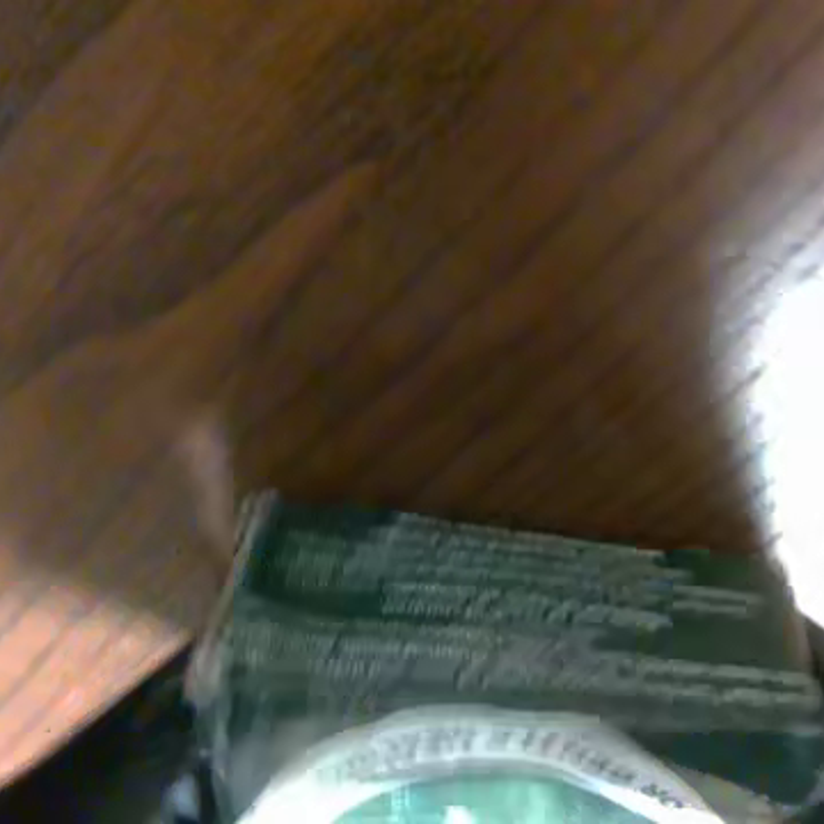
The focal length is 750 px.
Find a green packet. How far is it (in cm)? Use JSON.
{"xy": [456, 674], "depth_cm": 6.6}
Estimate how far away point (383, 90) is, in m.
0.064
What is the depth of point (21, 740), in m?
0.111
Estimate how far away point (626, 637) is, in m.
0.072
